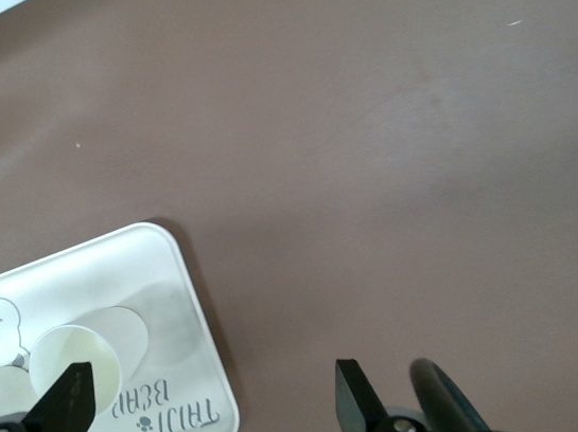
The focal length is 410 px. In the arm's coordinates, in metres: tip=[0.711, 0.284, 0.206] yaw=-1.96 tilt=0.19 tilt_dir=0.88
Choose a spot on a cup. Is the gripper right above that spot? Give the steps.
Cup: pixel (109, 338)
Going straight down, the gripper lands at: (269, 270)
Error right in the image ≈ -0.116 m
Error up in the image ≈ -0.041 m
Image right, in the arm's axes = (cos(yaw), sin(yaw)) = (cos(-1.96), sin(-1.96)) = (-0.379, -0.925)
Image up, in the arm's axes = (-sin(yaw), cos(yaw)) = (0.925, -0.379)
Move = error right · image right + error up · image up = -0.116 · (-0.379, -0.925) + (-0.041) · (0.925, -0.379) = (0.006, 0.123) m
Goal = tip + move = (0.711, 0.284) + (0.006, 0.123) = (0.717, 0.407) m
Length of the move = √(0.006² + 0.123²) = 0.123 m
Lined up (within 0.02 m)? 0.123 ≥ 0.02, so no
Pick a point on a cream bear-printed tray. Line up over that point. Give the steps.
Cream bear-printed tray: pixel (173, 412)
Going straight down, the gripper lands at: (269, 270)
Error right in the image ≈ -0.094 m
Error up in the image ≈ -0.138 m
Image right, in the arm's axes = (cos(yaw), sin(yaw)) = (cos(-1.96), sin(-1.96)) = (-0.379, -0.925)
Image up, in the arm's axes = (-sin(yaw), cos(yaw)) = (0.925, -0.379)
Move = error right · image right + error up · image up = -0.094 · (-0.379, -0.925) + (-0.138) · (0.925, -0.379) = (-0.092, 0.139) m
Goal = tip + move = (0.711, 0.284) + (-0.092, 0.139) = (0.619, 0.423) m
Length of the move = √((-0.092)² + 0.139²) = 0.167 m
Lined up before moving (within 0.02 m)? 0.167 ≥ 0.02, so no
